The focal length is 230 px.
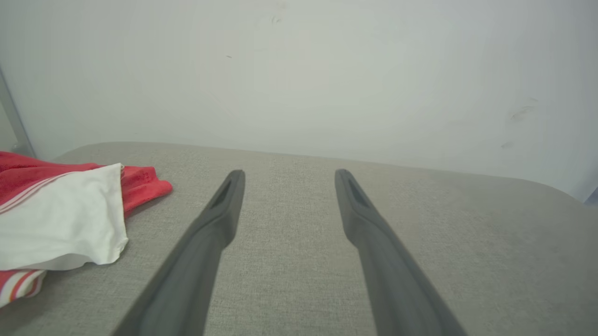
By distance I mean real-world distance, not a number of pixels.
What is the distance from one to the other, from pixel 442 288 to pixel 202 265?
0.262m

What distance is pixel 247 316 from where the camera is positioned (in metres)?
0.189

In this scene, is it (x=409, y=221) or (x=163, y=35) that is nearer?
(x=409, y=221)

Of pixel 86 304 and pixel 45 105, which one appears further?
pixel 45 105

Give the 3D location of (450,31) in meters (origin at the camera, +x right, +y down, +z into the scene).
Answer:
(0.379, -0.321, 0.545)

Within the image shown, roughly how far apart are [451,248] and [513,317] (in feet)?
0.279

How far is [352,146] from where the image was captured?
0.682m

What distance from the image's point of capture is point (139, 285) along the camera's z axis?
19.9 cm

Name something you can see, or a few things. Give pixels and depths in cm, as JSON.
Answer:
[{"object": "garment", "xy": [56, 215], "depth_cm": 20.9}]

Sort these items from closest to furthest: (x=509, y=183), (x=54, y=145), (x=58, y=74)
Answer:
(x=509, y=183) → (x=58, y=74) → (x=54, y=145)

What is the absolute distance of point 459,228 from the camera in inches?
12.40

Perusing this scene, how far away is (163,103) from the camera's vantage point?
607 millimetres

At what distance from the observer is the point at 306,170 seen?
0.421m

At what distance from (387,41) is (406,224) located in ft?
1.504

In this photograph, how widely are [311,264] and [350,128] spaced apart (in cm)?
48.4

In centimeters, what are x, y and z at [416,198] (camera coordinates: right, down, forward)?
(19.5, 6.2, 36.9)

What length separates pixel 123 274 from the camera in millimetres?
206

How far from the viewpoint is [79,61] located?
551 mm
